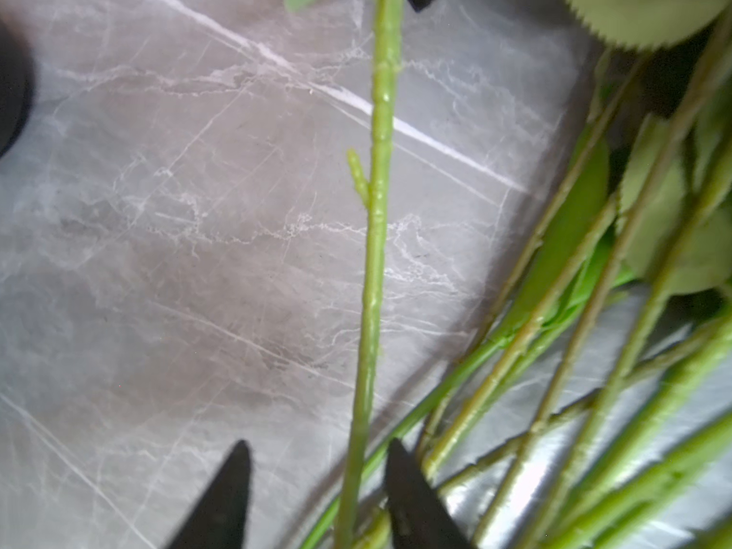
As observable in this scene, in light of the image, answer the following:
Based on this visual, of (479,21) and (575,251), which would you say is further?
(479,21)

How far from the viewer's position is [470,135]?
157 millimetres

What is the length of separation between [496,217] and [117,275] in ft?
0.600

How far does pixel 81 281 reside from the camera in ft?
0.473

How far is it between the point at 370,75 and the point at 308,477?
0.178 meters

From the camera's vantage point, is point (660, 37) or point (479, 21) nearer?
point (660, 37)

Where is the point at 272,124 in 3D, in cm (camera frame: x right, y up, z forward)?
(-4.7, 6.9, 15.4)

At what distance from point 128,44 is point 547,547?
28.8cm

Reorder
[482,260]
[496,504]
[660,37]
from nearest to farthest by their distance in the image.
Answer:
[660,37]
[496,504]
[482,260]

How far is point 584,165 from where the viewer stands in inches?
5.66

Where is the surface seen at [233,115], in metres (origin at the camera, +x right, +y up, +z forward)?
(-0.067, 0.074, 0.153)

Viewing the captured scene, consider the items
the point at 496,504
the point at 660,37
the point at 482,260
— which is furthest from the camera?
the point at 482,260

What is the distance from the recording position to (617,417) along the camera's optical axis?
0.149 m

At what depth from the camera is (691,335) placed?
5.43 inches

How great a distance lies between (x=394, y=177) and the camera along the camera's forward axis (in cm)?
15.4

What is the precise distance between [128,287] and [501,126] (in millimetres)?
191

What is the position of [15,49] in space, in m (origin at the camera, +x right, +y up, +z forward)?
(-0.183, 0.111, 0.143)

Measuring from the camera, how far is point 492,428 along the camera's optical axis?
0.148 meters

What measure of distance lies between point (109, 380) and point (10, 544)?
9.0cm

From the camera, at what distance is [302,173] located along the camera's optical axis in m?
0.153

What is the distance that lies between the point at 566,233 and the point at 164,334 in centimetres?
17.9

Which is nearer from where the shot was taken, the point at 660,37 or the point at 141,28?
the point at 660,37

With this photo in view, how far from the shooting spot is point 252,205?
0.494ft
